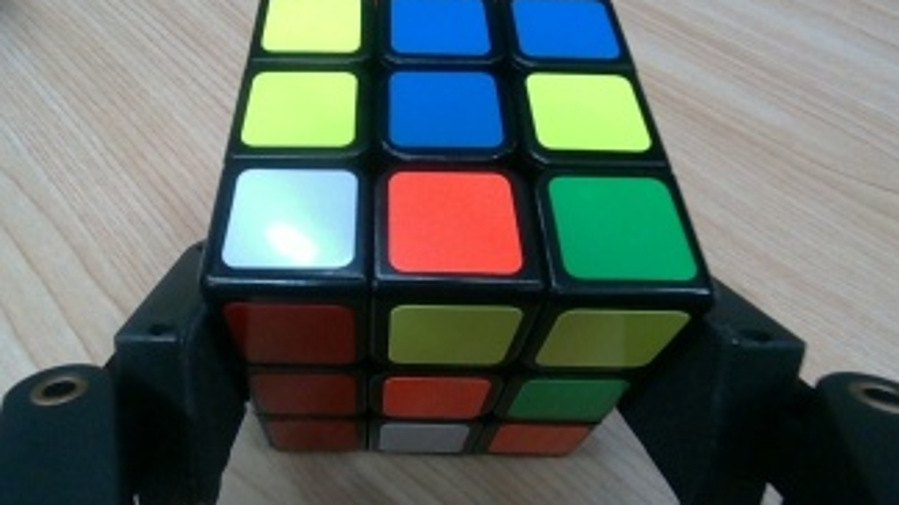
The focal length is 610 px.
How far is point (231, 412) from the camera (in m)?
0.079
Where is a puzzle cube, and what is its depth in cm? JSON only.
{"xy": [450, 215], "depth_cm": 6.7}
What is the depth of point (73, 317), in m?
0.125
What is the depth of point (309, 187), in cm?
6.9
